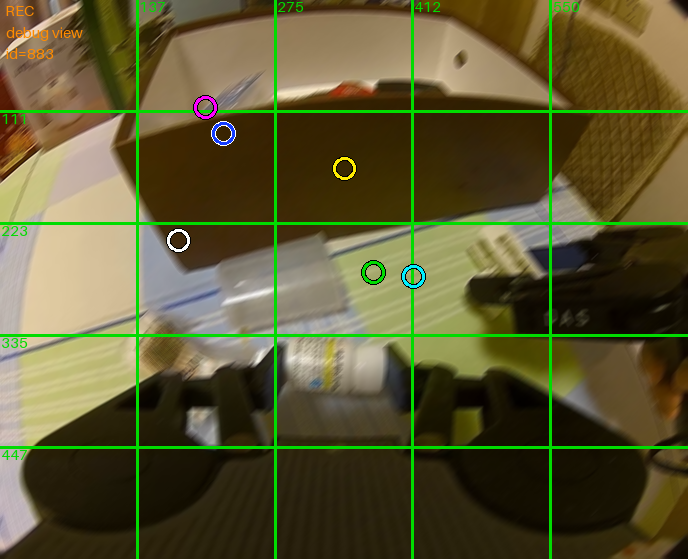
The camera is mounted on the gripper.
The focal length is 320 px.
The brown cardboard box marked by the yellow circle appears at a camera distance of 17.7 cm.
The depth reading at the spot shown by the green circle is 23.0 cm.
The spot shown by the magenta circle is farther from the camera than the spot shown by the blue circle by 19.8 cm.
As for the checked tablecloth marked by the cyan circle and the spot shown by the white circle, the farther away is the checked tablecloth marked by the cyan circle.
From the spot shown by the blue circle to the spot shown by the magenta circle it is 26.4 cm.
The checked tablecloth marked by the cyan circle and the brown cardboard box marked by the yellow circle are 9.6 cm apart.
